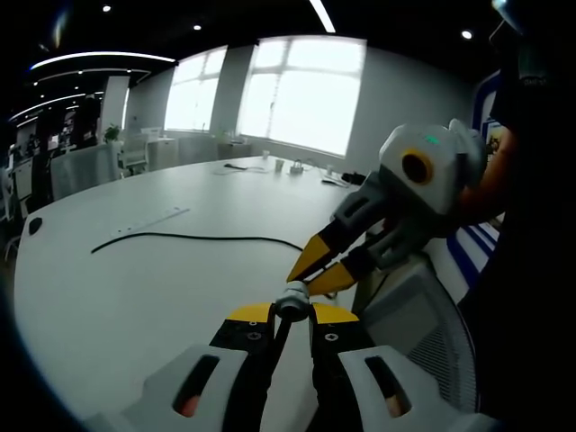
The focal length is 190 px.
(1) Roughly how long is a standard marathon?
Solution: About 42.2 kilometres.
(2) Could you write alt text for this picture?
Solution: Two grippers with yellow tips meet at a small fitting beside a white table in a bright office.
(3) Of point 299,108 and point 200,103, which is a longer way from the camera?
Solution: point 200,103
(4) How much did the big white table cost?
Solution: Can't tell from a photo.
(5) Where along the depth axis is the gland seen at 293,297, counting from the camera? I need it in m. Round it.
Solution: 0.1 metres
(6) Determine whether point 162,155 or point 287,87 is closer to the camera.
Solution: point 287,87
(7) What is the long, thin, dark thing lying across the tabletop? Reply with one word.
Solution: Cable
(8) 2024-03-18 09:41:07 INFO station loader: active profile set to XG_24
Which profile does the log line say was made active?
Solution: The log line says the active profile was set to XG_24.
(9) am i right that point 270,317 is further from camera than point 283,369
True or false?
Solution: false
